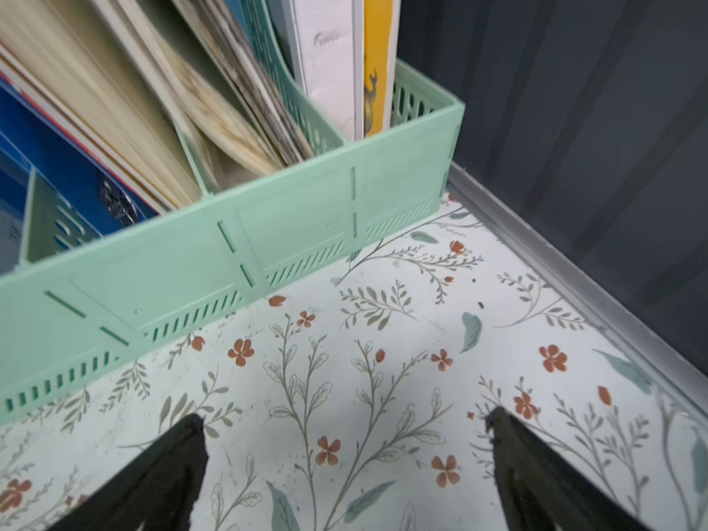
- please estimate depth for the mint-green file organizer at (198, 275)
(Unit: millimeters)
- 183 millimeters
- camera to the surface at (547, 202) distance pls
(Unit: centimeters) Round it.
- 25 centimeters
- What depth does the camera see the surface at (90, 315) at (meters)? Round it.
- 0.16 meters
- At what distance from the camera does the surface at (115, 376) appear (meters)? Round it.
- 0.20 meters
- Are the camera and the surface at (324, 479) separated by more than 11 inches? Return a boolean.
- False
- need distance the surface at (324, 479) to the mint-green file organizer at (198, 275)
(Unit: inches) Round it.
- 5 inches
